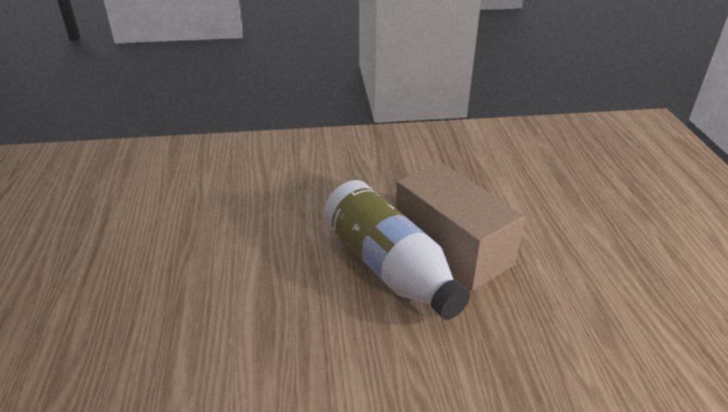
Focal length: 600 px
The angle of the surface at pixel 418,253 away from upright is 64°.
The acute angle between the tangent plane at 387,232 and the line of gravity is 68°.
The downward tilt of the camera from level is 37°.
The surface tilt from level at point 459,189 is 0°.
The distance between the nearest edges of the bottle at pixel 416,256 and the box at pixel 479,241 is 0.4 inches.
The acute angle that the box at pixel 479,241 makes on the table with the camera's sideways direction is 53°.
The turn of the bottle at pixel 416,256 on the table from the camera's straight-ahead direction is 35°.
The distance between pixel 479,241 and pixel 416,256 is 2.1 inches.
